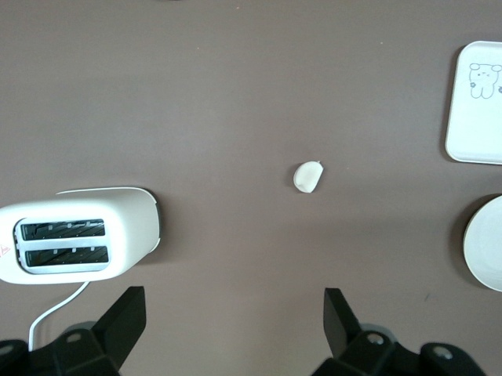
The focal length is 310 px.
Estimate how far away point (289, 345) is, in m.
0.637
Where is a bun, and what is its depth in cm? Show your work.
Location: (307, 176)
Endpoints: (300, 191), (313, 161)
Size in the image = sqrt((313 - 300)**2 + (191 - 161)**2) = 33 px
True size ~ 6.3 cm
Depth = focal length * true size / size in the image = 310 * 6.3 / 33 = 59.2 cm
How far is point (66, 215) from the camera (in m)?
0.468
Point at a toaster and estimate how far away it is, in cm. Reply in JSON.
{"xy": [74, 244], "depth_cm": 48.9}
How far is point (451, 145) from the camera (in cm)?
58.0
